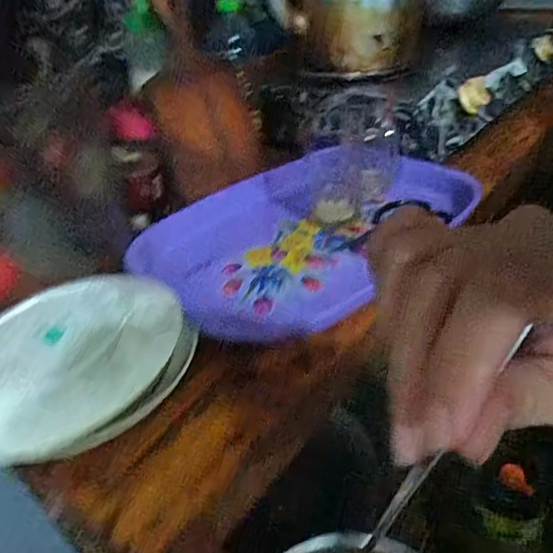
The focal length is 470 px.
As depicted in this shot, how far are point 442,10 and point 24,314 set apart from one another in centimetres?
88.3

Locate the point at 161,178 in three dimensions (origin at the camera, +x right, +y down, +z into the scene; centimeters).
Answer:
(-15.2, -13.0, 64.1)

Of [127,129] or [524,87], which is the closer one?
[127,129]

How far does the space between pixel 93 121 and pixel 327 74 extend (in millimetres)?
363

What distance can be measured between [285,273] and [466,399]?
1.399ft

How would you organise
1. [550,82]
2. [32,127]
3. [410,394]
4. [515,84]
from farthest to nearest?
[550,82] → [515,84] → [32,127] → [410,394]

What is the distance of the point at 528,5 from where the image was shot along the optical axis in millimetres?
1157

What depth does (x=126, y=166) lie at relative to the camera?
0.62 m

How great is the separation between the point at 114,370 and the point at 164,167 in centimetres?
35.9

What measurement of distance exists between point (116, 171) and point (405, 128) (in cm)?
39.7

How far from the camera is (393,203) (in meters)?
0.62

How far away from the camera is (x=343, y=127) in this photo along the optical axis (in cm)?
72.0

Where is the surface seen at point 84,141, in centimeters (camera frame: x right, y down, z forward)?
(-23.3, -16.5, 59.4)

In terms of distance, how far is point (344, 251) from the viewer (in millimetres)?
547

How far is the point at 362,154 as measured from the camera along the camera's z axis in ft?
2.16

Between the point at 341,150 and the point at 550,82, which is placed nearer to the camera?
the point at 341,150

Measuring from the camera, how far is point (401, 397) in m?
0.12

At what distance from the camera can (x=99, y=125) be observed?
1.950 ft

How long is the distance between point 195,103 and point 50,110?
7.51 inches

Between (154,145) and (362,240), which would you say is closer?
(362,240)

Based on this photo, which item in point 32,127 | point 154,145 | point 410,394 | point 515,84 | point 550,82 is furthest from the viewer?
point 550,82

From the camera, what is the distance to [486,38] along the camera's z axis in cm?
108.6

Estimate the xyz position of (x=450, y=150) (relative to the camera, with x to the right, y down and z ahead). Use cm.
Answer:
(26.6, -19.1, 69.9)
